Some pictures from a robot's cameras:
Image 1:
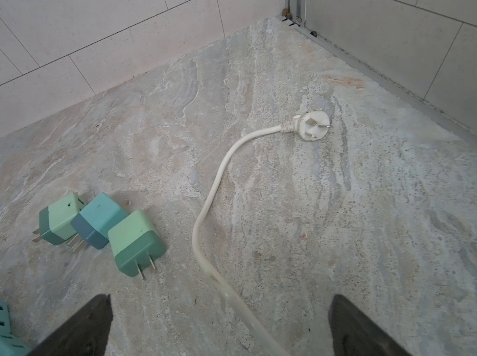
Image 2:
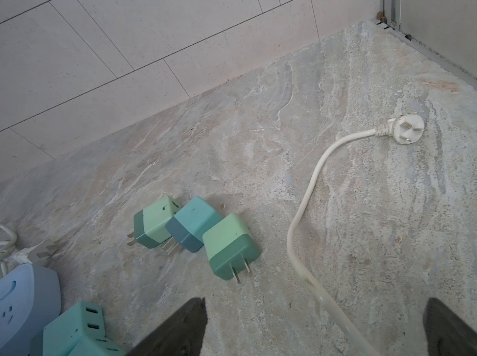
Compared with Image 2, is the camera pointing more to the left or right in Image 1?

right

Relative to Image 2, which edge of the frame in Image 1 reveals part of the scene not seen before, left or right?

right

